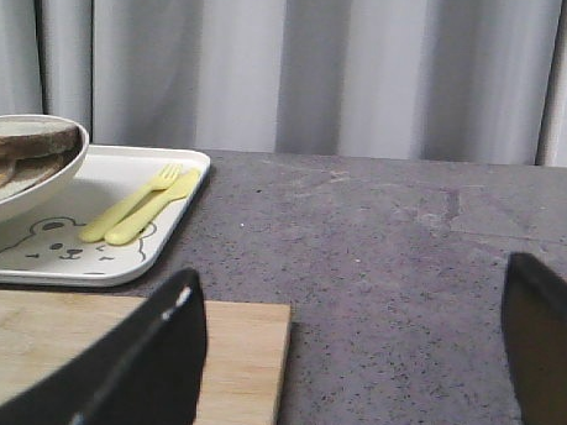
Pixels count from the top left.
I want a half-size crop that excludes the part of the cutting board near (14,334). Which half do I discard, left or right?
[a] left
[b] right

[a]

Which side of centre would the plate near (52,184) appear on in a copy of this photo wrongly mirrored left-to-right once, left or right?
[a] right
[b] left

[a]

